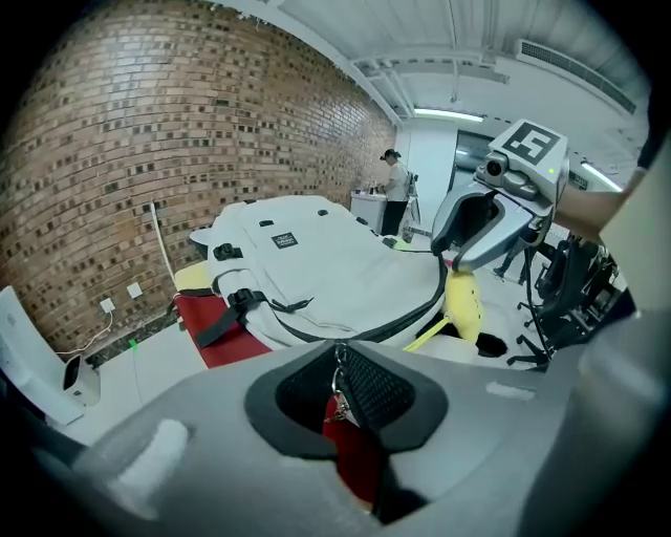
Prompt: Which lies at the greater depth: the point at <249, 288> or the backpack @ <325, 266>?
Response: the backpack @ <325, 266>

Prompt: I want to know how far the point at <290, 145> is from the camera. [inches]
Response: approximately 48.8 in

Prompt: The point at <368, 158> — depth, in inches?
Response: approximately 93.7 in

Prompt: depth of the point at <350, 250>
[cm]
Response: approximately 31.5 cm

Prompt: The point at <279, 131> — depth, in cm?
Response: approximately 109.0 cm

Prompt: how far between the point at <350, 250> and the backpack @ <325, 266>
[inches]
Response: approximately 2.9 in

